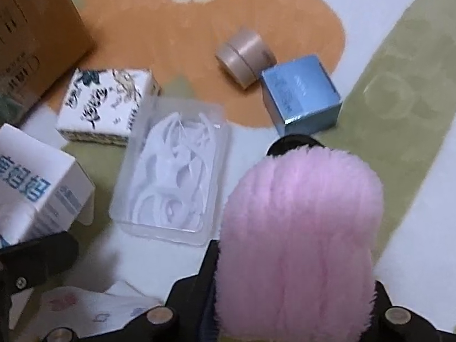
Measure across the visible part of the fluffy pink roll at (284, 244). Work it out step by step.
Physical size ~ 3.8 cm
Endpoints: (220, 238), (371, 254)
Size in pixels = sqrt((371 - 220)**2 + (254 - 238)**2) = 152 px
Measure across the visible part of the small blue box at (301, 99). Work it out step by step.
Physical size ~ 4.5 cm
Endpoints: (287, 62), (315, 133)
Size in pixels = sqrt((315 - 287)**2 + (133 - 62)**2) = 76 px
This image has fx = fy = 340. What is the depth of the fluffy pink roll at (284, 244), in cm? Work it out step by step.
Depth = focal length * physical size / size in pixels = 340 * 3.8 / 152 = 8.5 cm
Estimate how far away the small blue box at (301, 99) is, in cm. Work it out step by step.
Depth = focal length * physical size / size in pixels = 340 * 4.5 / 76 = 20.1 cm
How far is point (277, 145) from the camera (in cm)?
18.2
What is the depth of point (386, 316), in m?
0.075
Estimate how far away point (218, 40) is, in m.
0.235
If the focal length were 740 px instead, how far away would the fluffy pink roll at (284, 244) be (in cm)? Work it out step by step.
Depth = focal length * physical size / size in pixels = 740 * 3.8 / 152 = 18.5 cm
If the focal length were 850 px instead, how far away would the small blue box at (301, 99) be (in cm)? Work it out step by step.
Depth = focal length * physical size / size in pixels = 850 * 4.5 / 76 = 50.3 cm
